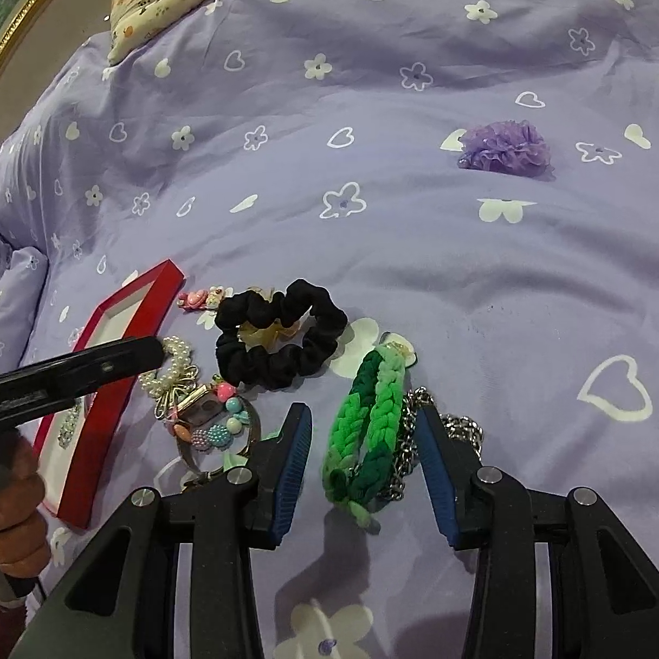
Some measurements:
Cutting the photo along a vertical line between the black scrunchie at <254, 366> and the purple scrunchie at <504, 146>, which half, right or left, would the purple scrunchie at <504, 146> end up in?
right
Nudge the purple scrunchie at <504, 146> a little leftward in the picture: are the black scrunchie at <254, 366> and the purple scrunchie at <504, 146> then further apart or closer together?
closer together
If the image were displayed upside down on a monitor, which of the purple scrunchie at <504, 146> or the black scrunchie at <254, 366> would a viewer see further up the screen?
the black scrunchie
